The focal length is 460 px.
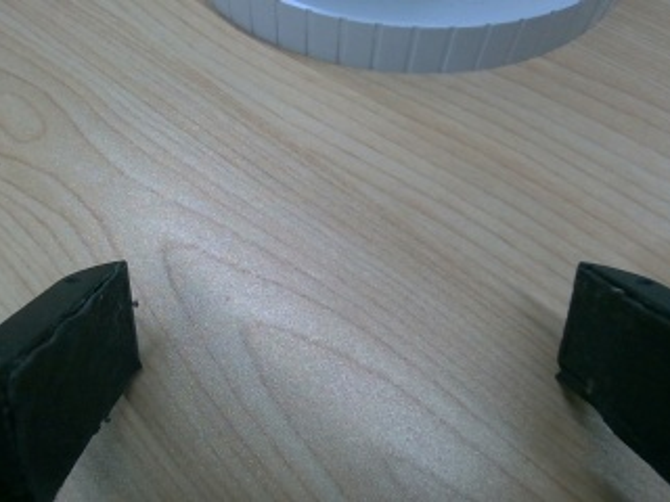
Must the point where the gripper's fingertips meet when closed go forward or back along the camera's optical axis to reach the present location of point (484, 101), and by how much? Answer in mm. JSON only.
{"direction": "forward", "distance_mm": 20}

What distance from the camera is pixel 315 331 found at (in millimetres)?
99

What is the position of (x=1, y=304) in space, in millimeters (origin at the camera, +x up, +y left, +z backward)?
(-12, 75, -97)

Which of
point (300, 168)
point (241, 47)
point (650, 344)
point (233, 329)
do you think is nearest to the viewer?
point (650, 344)

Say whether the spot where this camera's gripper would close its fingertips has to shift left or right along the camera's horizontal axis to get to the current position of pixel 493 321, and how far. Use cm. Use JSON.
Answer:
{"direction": "right", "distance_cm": 3.3}

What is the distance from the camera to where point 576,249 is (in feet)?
0.364

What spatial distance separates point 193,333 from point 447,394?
0.054 m

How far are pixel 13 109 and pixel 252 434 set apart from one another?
0.113m

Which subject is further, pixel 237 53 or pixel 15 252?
pixel 237 53

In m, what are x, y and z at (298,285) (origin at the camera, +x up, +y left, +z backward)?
(-0.008, 0.009, -0.103)

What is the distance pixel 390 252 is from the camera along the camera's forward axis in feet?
0.356

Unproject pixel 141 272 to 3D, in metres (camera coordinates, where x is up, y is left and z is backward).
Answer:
(-0.005, 0.045, -0.103)

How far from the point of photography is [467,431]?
0.091 m

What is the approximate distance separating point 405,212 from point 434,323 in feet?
0.094

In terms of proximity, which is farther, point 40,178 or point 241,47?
point 241,47

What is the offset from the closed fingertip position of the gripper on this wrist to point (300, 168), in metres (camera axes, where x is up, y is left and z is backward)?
(0.028, 0.011, -0.006)

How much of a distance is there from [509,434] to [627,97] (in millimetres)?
104

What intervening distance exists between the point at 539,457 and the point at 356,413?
0.035 m

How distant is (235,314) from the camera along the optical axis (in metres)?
0.099

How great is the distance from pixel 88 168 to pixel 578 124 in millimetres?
133

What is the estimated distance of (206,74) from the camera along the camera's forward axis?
13.3cm

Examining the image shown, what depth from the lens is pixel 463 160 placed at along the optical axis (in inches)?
4.80

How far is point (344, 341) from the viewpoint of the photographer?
9.8cm

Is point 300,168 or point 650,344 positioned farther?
point 300,168

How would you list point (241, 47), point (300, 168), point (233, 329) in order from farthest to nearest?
1. point (241, 47)
2. point (300, 168)
3. point (233, 329)

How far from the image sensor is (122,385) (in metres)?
0.082

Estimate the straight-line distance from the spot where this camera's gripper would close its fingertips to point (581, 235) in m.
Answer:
0.058
